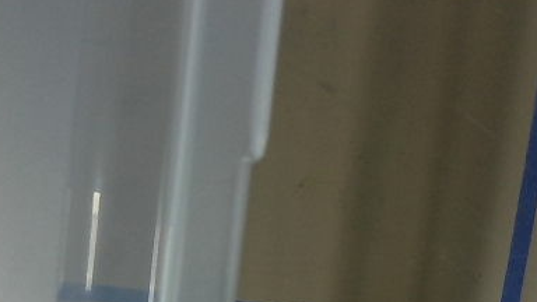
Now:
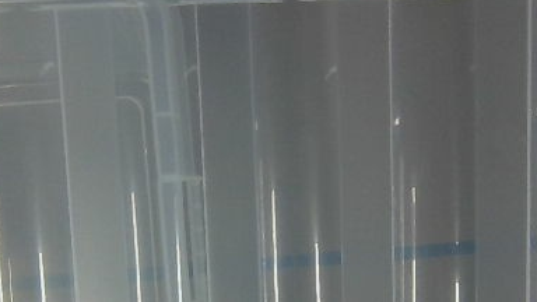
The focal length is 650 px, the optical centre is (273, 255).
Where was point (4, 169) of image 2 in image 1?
out of view
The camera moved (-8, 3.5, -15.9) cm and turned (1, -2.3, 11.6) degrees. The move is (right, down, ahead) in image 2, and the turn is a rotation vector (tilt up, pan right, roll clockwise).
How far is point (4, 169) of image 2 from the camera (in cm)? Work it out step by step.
In image 1: out of view, so can't triangulate
Estimated depth: about 46.0 cm
